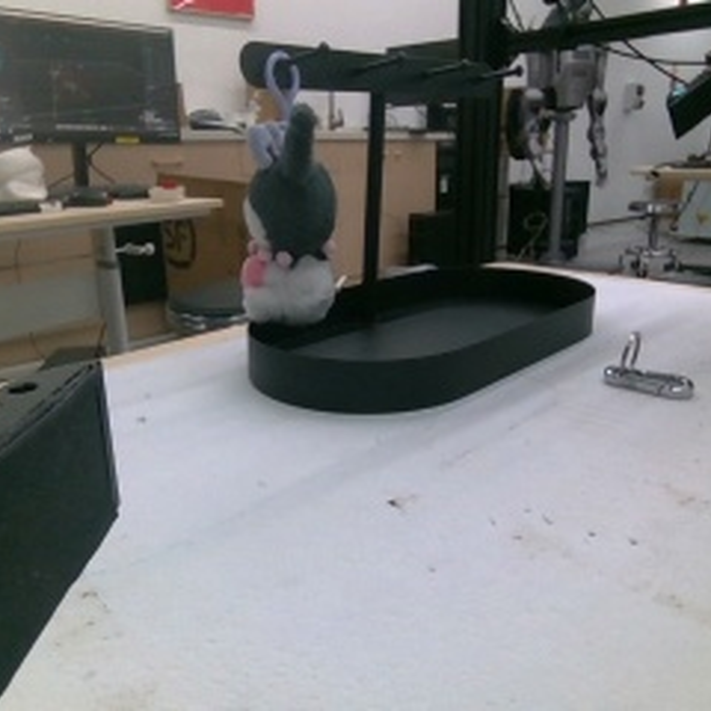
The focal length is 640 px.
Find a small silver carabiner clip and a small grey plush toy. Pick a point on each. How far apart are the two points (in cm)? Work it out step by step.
Small silver carabiner clip: at (671, 386), depth ≈ 35.4 cm
Small grey plush toy: at (291, 199), depth ≈ 36.6 cm
Gap in the image plane ≈ 23.6 cm
Depth gap = 36.6 − 35.4 = 1.2 cm
Straight-line distance = √(gap in the image plane² + depth gap²) = √(23.6² + 1.2²) = 23.6 cm
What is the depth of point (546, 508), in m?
0.247
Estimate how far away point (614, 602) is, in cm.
19.4
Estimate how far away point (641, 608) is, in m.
0.192
